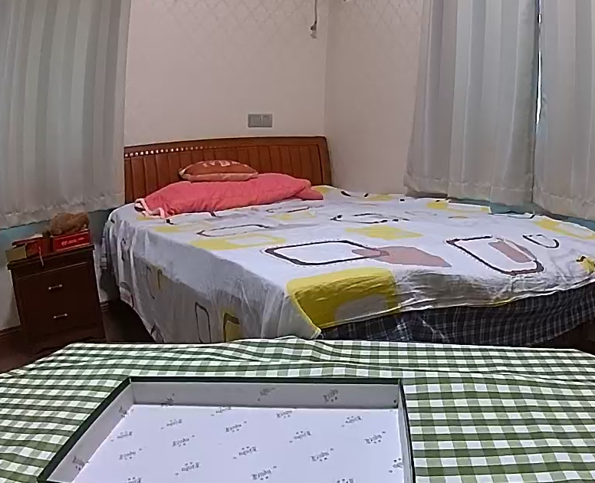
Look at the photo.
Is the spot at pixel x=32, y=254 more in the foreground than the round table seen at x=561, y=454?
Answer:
No.
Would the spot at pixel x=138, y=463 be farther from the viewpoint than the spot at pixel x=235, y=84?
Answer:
No.
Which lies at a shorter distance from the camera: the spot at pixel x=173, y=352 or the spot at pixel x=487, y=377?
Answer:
Looks like the spot at pixel x=487, y=377.
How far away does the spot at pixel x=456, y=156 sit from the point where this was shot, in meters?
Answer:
It's roughly 2.12 metres from the lens.
